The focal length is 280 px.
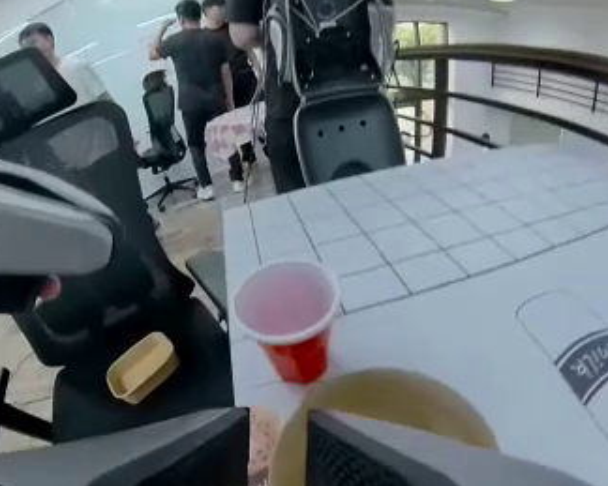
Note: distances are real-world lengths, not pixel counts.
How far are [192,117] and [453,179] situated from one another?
2458mm

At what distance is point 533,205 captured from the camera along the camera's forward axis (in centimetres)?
40.0

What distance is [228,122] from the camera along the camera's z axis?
1.44 meters

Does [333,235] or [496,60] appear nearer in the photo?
[333,235]

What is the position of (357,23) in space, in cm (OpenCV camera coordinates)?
(16.7, -65.3, 75.2)

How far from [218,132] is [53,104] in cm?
106.2

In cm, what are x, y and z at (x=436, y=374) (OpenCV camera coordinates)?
(11.3, 10.7, 21.3)

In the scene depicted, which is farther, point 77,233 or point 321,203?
point 321,203

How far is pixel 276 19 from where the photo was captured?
728 millimetres

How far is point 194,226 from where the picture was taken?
2.37 m

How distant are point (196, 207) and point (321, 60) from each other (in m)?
2.19

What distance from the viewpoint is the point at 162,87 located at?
237.3 centimetres

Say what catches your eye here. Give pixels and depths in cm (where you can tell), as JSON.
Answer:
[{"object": "red cup", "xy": [288, 318]}, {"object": "tan bowl", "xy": [410, 396]}, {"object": "yellow dish", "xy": [141, 363], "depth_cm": 57.8}]

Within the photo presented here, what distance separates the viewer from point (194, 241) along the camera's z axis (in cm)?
215.3

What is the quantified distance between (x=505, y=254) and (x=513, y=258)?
0.01m

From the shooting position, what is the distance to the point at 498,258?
0.32 meters

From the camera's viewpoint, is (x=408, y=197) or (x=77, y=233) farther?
(x=408, y=197)

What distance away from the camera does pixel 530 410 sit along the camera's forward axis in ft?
0.56
